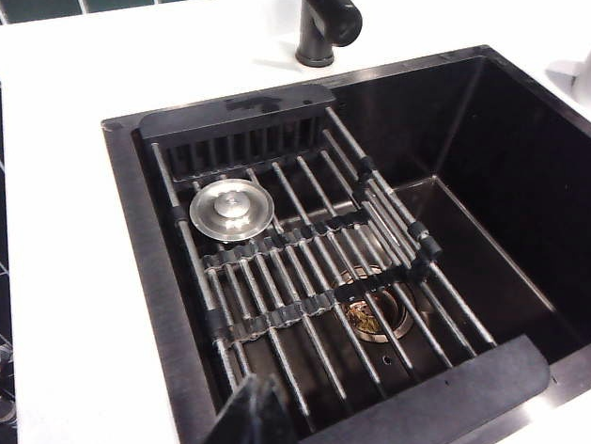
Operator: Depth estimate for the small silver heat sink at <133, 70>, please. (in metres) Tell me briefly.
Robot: This photo doesn't show any small silver heat sink.
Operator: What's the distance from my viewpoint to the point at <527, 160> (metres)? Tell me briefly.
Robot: It's about 0.536 m away.
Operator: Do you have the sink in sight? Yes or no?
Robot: yes
